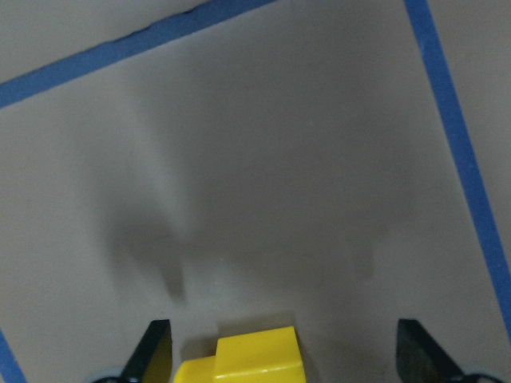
Input: How far are the pincers' tips from the yellow block at (x=263, y=357)?
a: 0.133 m
b: 0.033 m
c: 0.016 m
d: 0.066 m
Output: c: 0.016 m
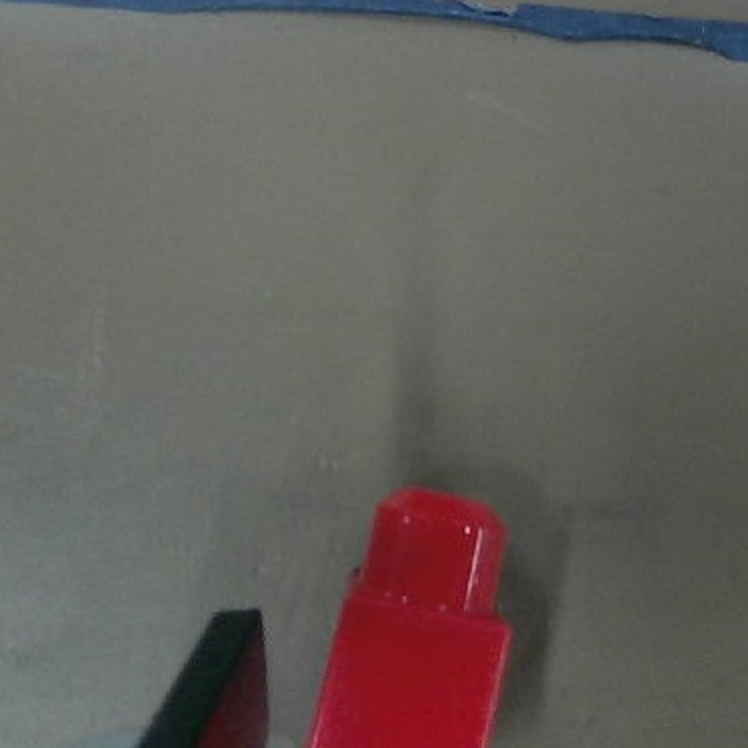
Input: How far are the pincers' tips from the red block?
a: 0.004 m
b: 0.008 m
c: 0.028 m
d: 0.015 m
Output: c: 0.028 m
